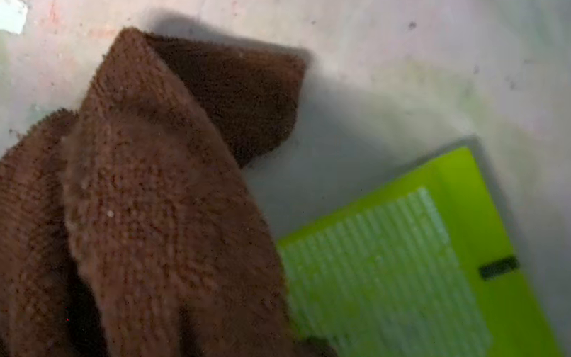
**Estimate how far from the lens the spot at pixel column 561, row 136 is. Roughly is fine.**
Around 117 mm

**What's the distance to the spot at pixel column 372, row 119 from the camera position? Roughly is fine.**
Around 119 mm

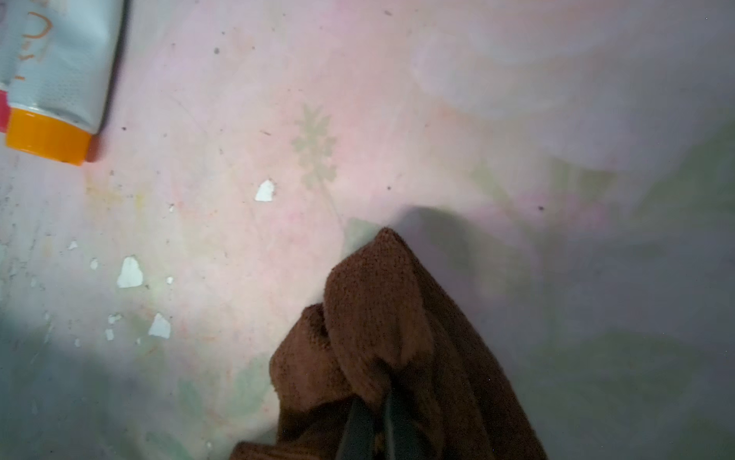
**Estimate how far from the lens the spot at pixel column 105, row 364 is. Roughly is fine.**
Around 158 mm

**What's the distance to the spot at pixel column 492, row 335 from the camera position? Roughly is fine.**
Around 95 mm

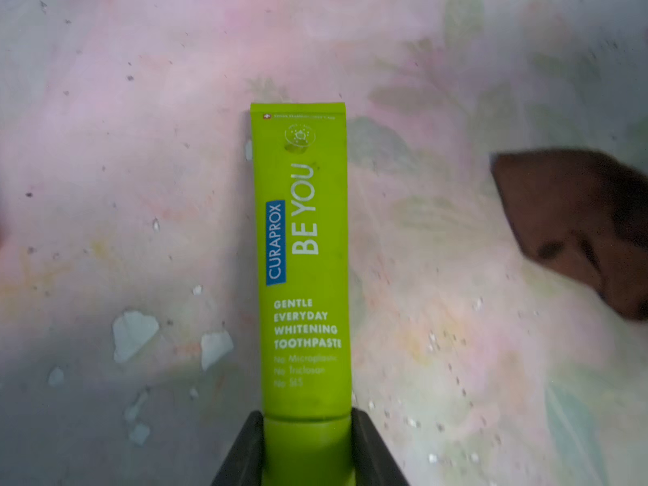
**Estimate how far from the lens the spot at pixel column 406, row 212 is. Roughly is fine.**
Around 146 mm

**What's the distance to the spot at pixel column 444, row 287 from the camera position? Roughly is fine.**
Around 138 mm

